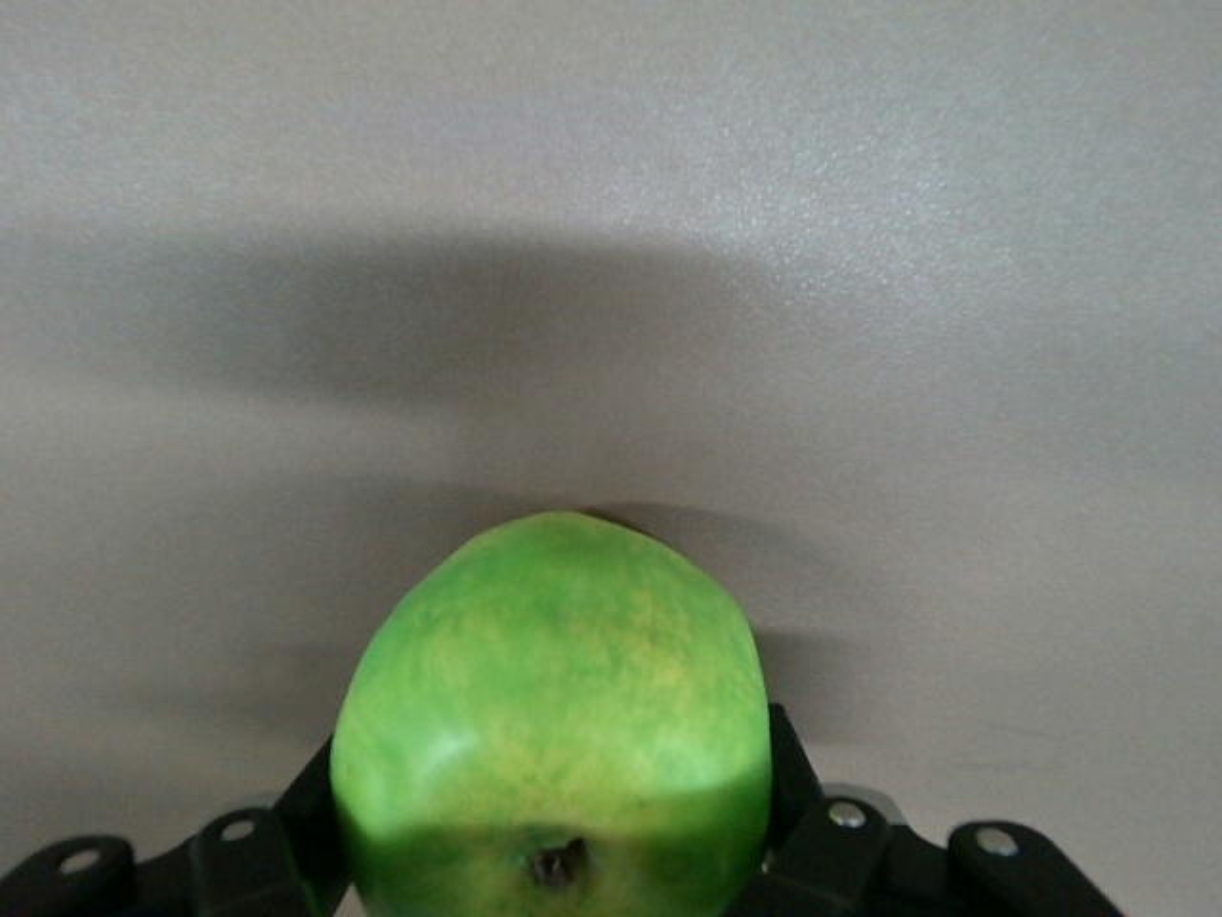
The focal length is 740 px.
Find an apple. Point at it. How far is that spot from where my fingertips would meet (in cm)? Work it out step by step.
Where the fingertips would meet: pixel (566, 730), depth ≈ 16.4 cm
Apple: pixel (548, 749), depth ≈ 10.2 cm
Forward = object depth − fingertip depth = 10.2 − 16.4 = -6.2 cm
Right of the fingertips ≈ 0.2 cm
Down from the fingertips ≈ -2.0 cm
Straight-line distance = √(forward² + right² + down²) = √((-6.2)² + 0.2² + (-2.0)²) = 6.5 cm
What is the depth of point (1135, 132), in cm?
13.5
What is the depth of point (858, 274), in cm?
14.4
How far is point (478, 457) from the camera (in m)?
0.157
